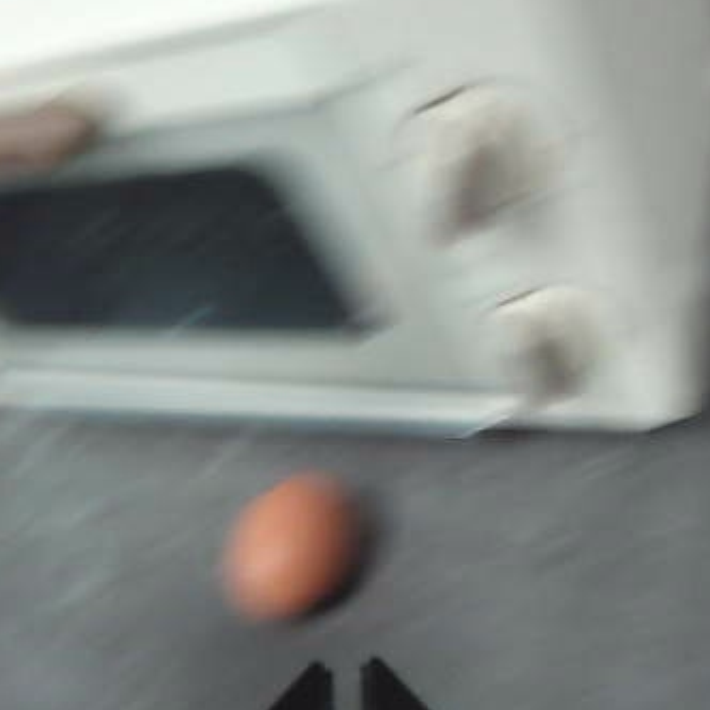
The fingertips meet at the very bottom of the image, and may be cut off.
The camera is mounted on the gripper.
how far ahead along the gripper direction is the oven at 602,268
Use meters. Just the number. 0.180
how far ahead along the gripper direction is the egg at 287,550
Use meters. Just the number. 0.217
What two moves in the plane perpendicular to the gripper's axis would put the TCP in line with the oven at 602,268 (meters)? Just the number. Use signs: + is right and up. +0.076, +0.022
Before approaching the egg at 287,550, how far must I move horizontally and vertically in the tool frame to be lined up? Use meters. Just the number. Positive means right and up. -0.021, -0.089
